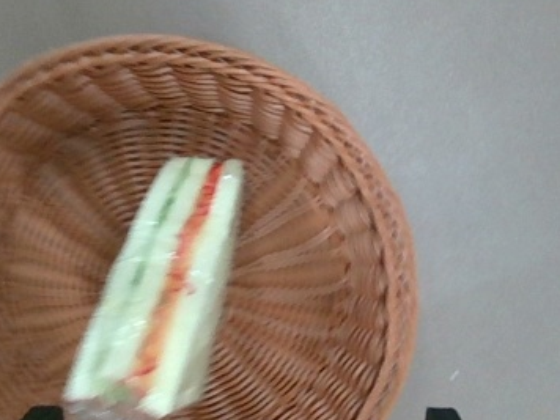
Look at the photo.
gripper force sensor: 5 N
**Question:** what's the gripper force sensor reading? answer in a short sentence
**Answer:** the gripper force sensor reads 5 N.

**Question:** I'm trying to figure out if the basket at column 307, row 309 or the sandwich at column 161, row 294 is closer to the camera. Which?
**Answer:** Looking at the basket at column 307, row 309 and the sandwich at column 161, row 294, the camera sits closer to the sandwich.

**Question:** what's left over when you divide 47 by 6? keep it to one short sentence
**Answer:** the remainder is 5.

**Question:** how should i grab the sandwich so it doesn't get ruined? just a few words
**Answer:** gently, without squashing it

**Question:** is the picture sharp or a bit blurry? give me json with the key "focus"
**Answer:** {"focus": "a bit blurry"}

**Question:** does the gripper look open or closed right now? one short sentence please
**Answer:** the gripper looks open.

